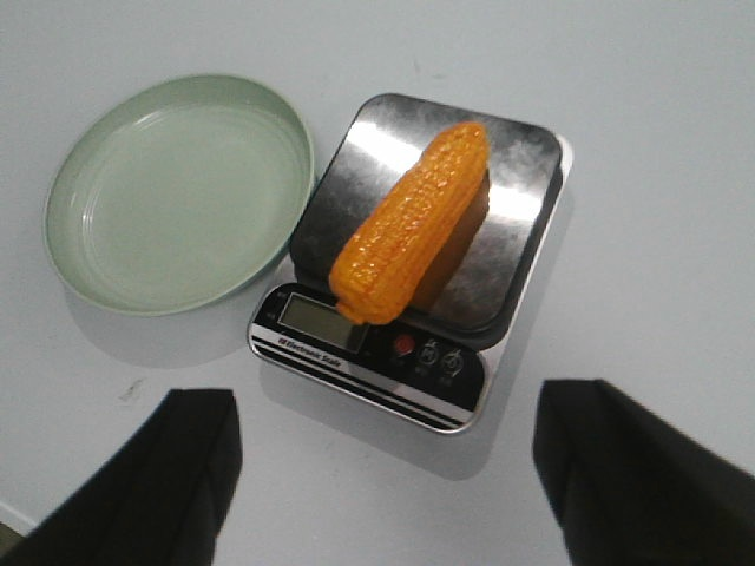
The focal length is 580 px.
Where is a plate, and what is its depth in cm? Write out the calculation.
Location: (182, 193)
Endpoints: (56, 267), (303, 124)
Size in pixels = √((303 - 56)² + (267 - 124)²) = 285 px
Physical size ≈ 19.2 cm
Distance = focal length × physical size / size in pixels = 580 × 19.2 / 285 = 39.1 cm
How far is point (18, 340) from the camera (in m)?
0.406
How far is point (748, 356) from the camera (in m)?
0.317
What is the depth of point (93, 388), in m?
0.380
